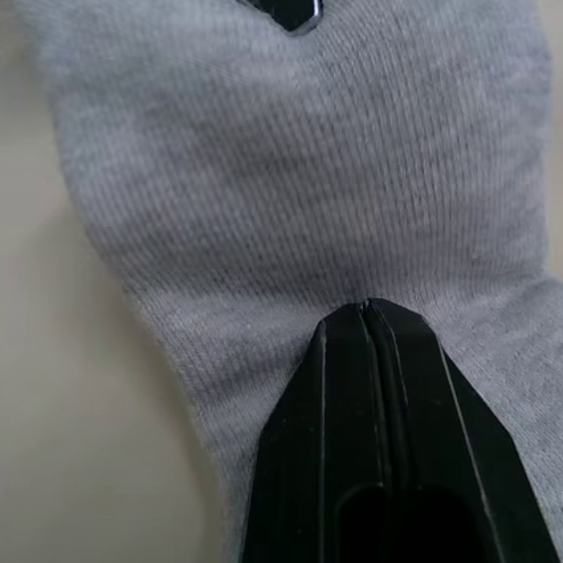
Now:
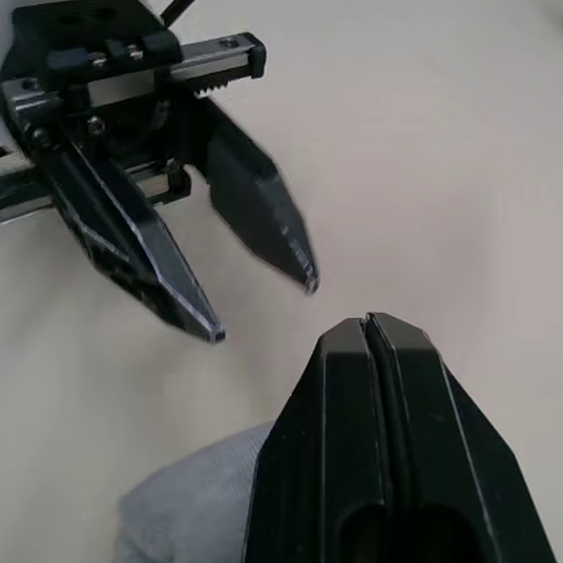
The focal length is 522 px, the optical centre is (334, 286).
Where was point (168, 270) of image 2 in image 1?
moved
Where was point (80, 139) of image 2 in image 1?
moved
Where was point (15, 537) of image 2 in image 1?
[3, 435]
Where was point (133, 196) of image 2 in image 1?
moved
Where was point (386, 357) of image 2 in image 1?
on the gripper
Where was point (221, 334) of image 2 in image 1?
moved
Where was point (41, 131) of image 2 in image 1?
moved
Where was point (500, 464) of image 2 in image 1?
on the gripper
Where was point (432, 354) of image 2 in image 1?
on the gripper
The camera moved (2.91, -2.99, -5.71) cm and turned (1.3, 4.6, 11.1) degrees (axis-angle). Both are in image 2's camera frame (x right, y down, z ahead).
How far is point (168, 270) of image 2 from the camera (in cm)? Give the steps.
Same point in image 1: it moved, so can't triangulate
Depth by eye ≈ 12.1 cm
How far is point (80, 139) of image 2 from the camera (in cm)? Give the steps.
Same point in image 1: it moved, so can't triangulate
Depth by eye ≈ 13.8 cm
